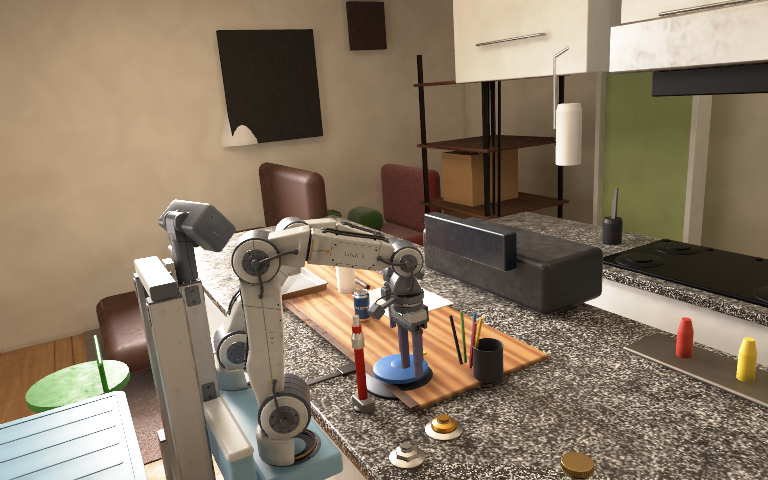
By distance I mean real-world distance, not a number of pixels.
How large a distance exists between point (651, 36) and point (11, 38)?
172.45 inches

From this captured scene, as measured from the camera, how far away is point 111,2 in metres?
4.45

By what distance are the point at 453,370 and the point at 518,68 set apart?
7.575ft

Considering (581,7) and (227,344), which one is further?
(581,7)

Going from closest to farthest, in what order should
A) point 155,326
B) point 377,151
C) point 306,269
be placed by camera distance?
1. point 155,326
2. point 306,269
3. point 377,151

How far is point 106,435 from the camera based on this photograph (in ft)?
4.01

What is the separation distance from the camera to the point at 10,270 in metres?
4.45

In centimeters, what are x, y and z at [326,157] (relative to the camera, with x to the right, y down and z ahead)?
(-58.5, -83.9, 564.3)

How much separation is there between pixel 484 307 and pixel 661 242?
1330mm

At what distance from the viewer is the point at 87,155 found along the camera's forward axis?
4566mm

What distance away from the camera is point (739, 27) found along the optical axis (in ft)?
6.81

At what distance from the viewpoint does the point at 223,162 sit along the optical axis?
513.2 cm

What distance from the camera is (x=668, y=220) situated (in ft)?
13.21

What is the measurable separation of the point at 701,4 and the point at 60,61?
4.39 meters

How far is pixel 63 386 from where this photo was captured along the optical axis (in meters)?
2.48

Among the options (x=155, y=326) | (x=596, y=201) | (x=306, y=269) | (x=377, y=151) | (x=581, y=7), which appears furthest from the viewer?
(x=377, y=151)

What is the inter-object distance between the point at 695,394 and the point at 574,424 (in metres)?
0.38

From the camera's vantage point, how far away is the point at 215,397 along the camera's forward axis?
1255 mm

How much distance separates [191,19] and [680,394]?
468.9 centimetres

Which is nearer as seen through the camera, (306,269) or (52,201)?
(306,269)

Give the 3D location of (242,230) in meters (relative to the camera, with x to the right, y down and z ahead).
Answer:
(-1.271, -0.085, 4.984)

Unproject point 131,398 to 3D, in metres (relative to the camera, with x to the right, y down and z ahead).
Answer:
(-1.653, 1.037, 3.632)

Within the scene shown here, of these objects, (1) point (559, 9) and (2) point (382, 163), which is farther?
(2) point (382, 163)
